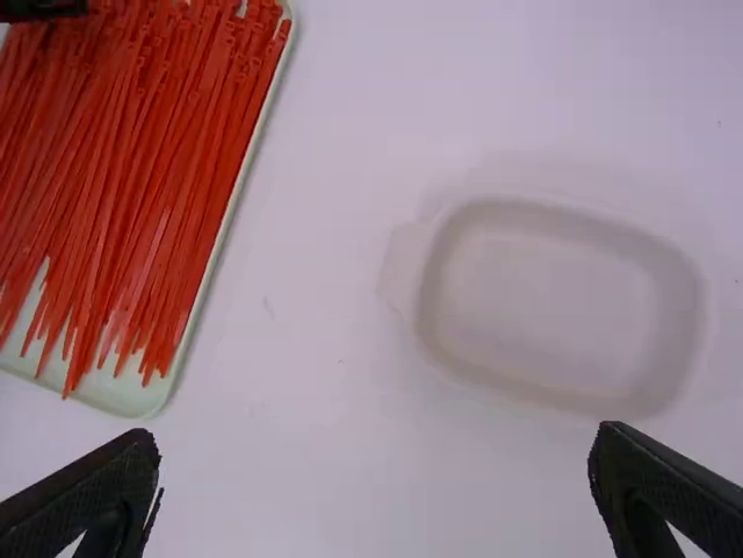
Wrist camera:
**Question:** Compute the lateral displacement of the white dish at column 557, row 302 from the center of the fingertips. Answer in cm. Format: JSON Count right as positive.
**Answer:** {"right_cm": 13.5}

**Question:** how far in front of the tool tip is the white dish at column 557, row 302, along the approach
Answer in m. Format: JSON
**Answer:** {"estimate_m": 0.228}

